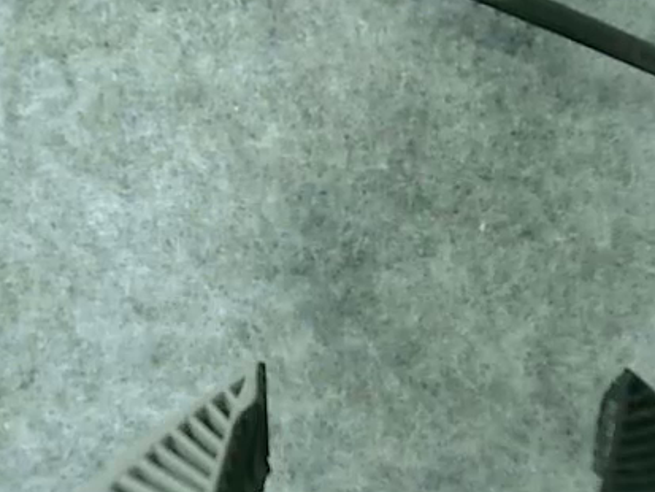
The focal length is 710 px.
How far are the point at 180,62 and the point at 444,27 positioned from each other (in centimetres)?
5.6

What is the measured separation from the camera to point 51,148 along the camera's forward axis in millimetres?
149

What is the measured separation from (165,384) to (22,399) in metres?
0.030

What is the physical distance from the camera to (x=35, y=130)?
0.149m

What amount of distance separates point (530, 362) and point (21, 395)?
4.35 inches

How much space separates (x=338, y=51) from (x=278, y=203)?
0.035 metres

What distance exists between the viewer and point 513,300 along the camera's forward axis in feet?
0.521

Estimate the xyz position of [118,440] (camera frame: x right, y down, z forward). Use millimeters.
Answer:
(-45, 42, 154)

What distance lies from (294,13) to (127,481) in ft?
0.329

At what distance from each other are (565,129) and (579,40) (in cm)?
1.9

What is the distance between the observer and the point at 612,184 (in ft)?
0.521

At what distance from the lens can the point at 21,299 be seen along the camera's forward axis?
15.1 centimetres

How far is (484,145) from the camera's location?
156 mm

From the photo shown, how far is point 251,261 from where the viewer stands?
154 mm

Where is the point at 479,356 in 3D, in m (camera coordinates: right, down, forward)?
(0.034, 0.025, 0.159)

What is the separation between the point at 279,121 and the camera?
152 mm

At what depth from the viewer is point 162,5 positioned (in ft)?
0.490

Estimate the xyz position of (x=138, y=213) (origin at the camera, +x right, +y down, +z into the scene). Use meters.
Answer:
(-0.040, -0.007, 0.152)
